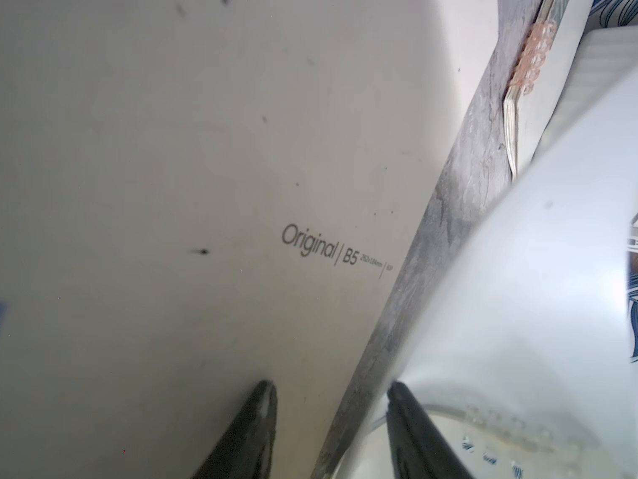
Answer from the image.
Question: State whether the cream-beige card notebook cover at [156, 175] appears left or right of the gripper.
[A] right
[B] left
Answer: B

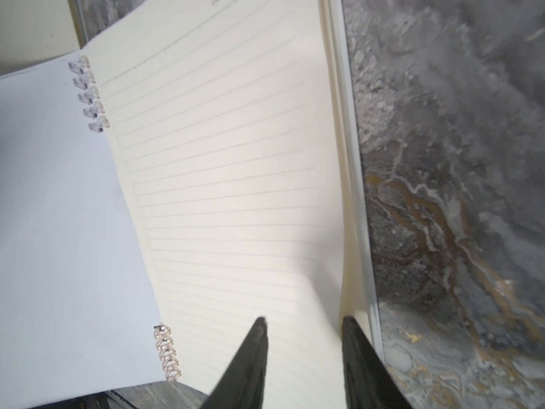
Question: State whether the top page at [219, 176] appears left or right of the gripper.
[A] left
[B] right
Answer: A

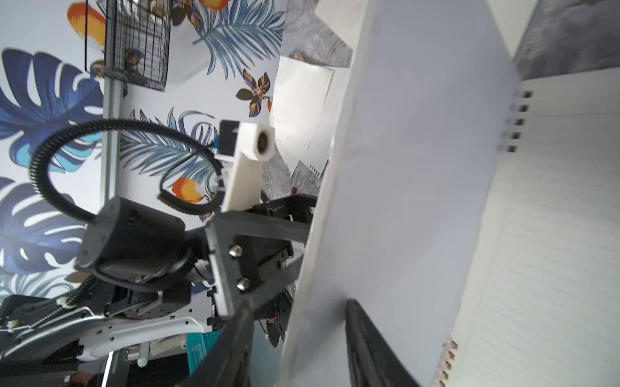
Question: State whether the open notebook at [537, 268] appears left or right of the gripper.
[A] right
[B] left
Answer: A

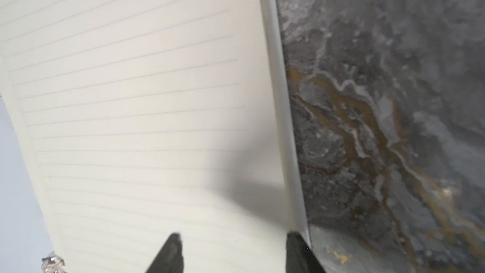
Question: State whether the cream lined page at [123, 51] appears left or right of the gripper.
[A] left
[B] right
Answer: A

